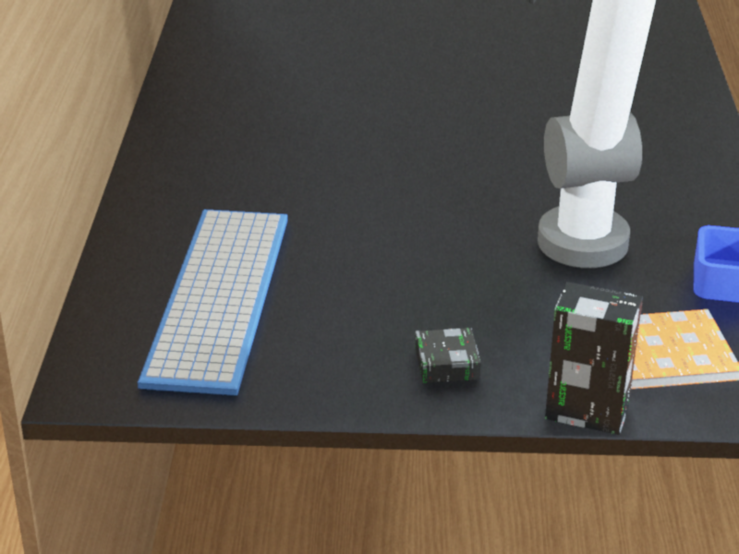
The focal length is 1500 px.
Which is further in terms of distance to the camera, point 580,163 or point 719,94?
point 719,94

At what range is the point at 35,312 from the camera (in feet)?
6.412

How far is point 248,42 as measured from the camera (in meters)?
2.837

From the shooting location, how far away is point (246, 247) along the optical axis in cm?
220.3

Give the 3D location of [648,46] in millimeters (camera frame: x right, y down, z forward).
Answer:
(527, -435, 2829)

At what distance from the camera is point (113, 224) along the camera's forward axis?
228.7 centimetres

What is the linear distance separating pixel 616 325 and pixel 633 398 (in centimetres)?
18.4

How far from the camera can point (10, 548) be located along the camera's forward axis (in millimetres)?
2910

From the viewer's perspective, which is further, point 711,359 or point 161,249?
point 161,249

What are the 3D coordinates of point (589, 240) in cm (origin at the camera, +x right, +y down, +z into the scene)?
(32.2, -5.3, 219.1)

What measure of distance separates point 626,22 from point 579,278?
1.320 ft

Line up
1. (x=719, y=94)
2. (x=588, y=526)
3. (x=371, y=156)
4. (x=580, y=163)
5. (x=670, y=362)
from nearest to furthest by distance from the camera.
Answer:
(x=670, y=362) < (x=580, y=163) < (x=371, y=156) < (x=719, y=94) < (x=588, y=526)

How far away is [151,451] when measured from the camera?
2.881m

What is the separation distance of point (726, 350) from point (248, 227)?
2.379ft

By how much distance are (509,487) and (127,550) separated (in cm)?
83.1

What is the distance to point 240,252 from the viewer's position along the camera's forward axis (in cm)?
219.2

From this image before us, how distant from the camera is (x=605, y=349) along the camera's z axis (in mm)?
1814
